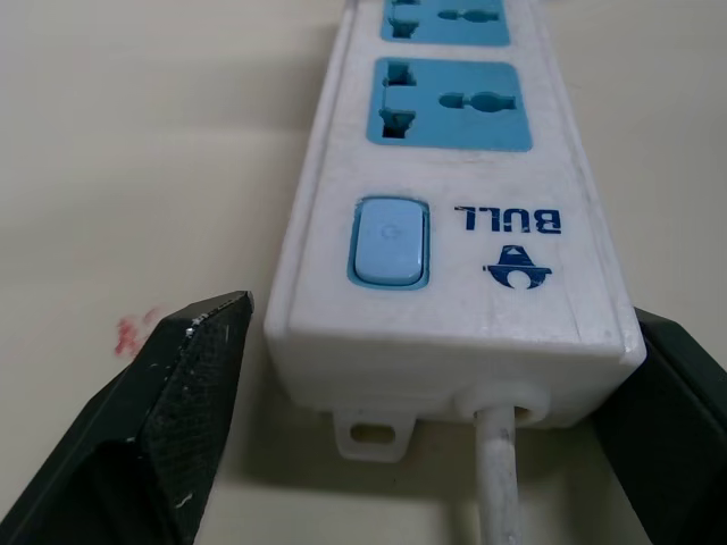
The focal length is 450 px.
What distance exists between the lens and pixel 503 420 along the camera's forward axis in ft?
0.244

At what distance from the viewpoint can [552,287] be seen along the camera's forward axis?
0.233 ft

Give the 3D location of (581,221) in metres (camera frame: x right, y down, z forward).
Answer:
(0.039, -0.009, 0.079)

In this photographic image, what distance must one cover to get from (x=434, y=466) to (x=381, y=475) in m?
0.011

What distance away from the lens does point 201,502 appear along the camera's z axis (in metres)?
0.071

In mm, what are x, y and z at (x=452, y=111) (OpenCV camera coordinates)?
(20, -36, 99)

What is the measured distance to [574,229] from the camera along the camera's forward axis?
0.256 feet

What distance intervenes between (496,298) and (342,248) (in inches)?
1.04

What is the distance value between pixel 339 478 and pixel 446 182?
0.061m

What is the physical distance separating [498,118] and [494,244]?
0.036 m

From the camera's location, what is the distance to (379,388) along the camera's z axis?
77mm

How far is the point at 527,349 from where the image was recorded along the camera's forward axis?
6.6cm

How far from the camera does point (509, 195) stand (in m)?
0.083

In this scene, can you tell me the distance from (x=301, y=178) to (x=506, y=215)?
0.129 feet

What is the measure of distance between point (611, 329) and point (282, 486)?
6.5 centimetres

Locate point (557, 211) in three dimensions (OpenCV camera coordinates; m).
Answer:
(0.035, -0.011, 0.080)

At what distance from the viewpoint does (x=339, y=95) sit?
102 mm

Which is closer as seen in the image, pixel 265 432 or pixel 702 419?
pixel 702 419

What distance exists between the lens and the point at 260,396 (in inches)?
3.74
